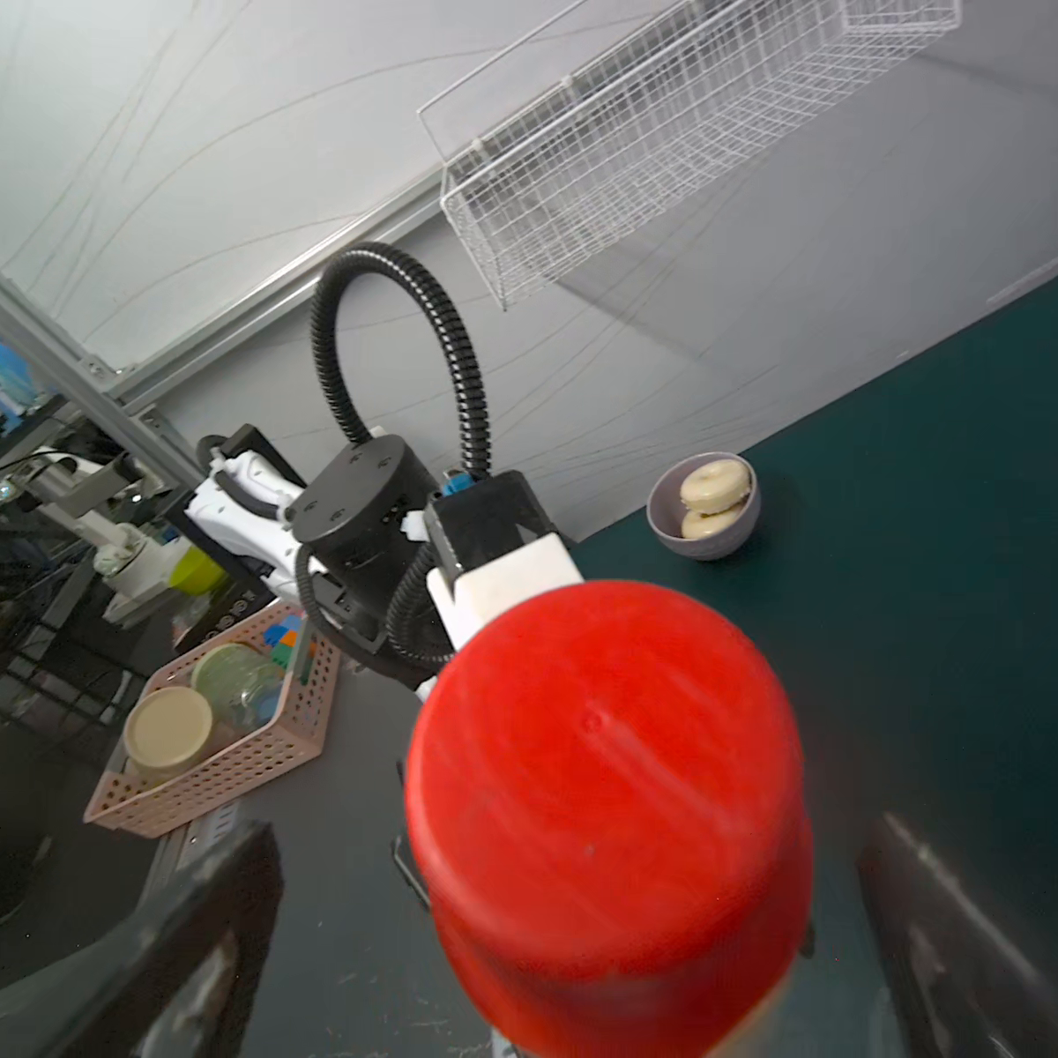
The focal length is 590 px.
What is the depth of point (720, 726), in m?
0.094
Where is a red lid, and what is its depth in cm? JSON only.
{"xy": [610, 835], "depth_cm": 8.5}
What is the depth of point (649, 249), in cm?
61.8
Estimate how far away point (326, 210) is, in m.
0.540
